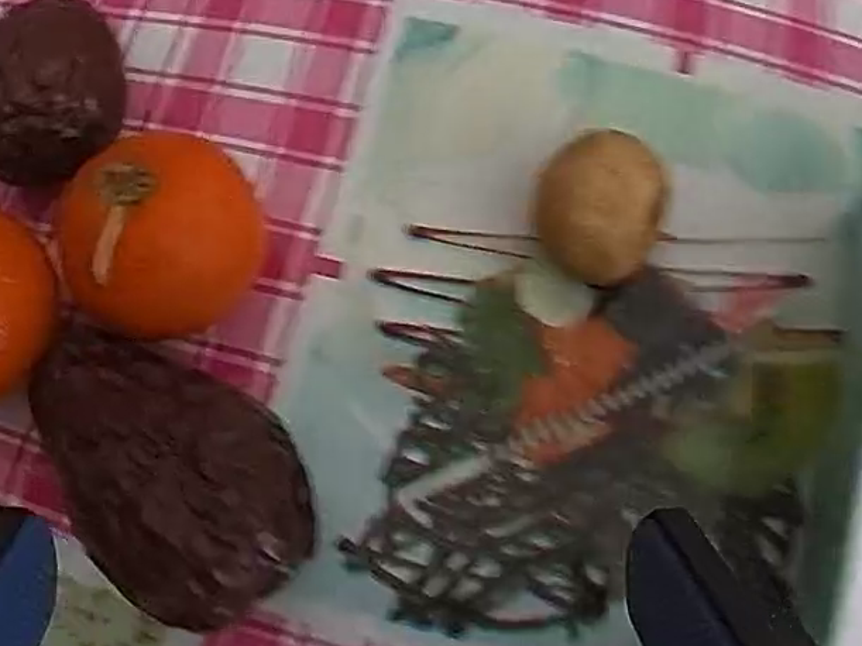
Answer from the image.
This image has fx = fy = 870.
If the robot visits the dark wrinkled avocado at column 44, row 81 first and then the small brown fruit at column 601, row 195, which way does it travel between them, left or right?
right
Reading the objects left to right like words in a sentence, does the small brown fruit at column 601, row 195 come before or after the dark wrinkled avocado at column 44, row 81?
after
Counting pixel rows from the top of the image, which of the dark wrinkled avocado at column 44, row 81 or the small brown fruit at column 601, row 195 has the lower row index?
the dark wrinkled avocado
